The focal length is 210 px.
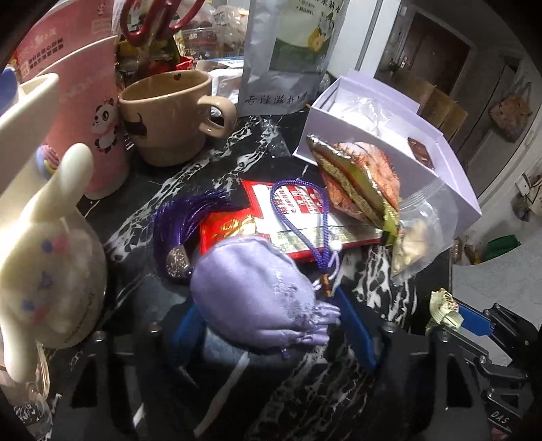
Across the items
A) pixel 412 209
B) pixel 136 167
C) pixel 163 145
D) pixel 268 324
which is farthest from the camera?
pixel 136 167

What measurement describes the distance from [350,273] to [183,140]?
0.171 meters

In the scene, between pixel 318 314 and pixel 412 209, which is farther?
pixel 412 209

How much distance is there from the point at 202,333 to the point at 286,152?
7.24 inches

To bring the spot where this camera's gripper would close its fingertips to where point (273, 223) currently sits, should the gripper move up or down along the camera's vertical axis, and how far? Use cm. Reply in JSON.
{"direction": "up", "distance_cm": 3.8}

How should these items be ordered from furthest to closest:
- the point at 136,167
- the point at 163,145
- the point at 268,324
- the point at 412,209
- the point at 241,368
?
the point at 136,167 > the point at 163,145 > the point at 412,209 > the point at 241,368 > the point at 268,324

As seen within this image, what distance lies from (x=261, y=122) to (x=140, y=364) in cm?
26.3

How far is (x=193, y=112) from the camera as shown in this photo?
13.6 centimetres

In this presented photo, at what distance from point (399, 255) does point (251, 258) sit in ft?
0.409

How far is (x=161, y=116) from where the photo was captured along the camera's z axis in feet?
0.401

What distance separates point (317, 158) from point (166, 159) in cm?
13.1

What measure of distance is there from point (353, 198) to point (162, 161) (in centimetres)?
15.9

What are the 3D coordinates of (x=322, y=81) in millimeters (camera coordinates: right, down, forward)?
(97, -271, 302)

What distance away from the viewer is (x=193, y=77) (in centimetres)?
15.2

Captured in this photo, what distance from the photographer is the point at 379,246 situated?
0.532 ft

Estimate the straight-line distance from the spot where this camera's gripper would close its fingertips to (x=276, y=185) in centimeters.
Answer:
6.4

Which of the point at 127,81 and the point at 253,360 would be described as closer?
the point at 253,360

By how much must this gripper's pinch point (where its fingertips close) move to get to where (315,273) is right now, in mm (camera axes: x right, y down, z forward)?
(32, -5, 8)

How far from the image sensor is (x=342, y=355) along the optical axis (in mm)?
111

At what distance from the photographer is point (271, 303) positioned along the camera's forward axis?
0.254ft

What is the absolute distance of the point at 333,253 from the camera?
0.116 m

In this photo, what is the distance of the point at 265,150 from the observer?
0.206 meters

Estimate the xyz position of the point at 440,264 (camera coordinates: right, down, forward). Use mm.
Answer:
(181, 37, 164)

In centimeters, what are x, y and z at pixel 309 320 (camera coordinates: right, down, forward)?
(1.8, 4.1, 8.7)

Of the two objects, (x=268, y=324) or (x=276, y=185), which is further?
(x=276, y=185)

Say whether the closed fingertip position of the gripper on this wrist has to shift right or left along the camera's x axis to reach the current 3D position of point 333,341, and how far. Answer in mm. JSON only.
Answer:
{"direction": "right", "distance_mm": 41}

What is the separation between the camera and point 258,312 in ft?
0.251
